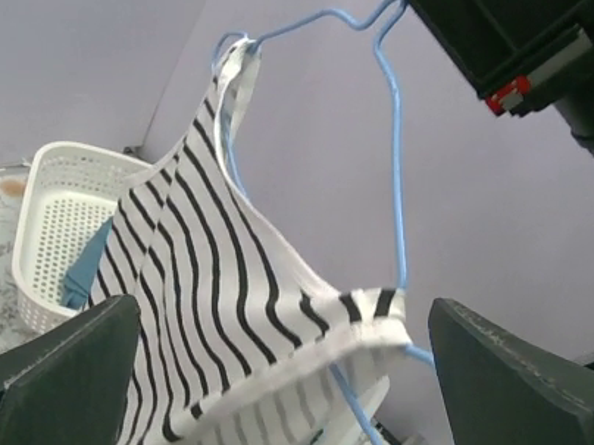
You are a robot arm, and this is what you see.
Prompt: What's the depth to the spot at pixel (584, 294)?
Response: about 744 millimeters

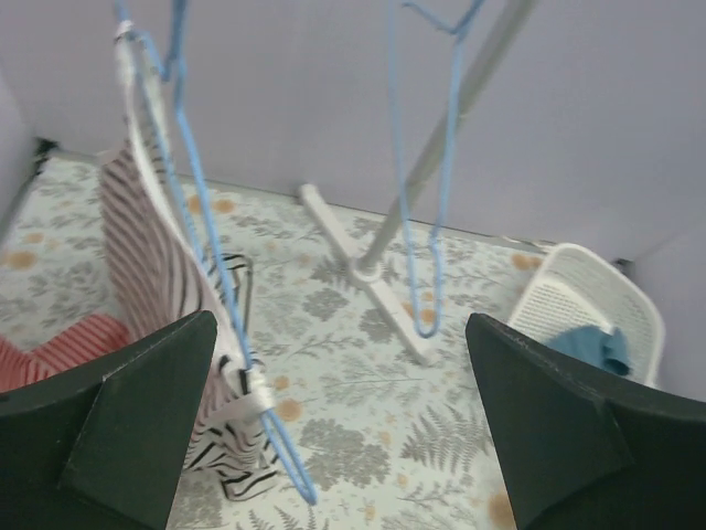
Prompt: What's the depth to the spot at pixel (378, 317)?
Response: about 706 millimeters

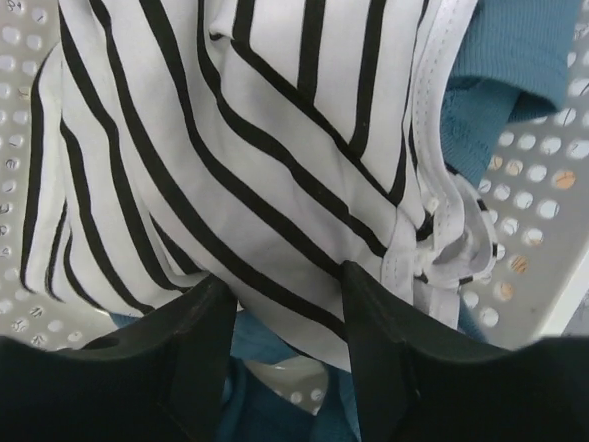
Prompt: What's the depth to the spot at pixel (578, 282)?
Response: about 131 millimeters

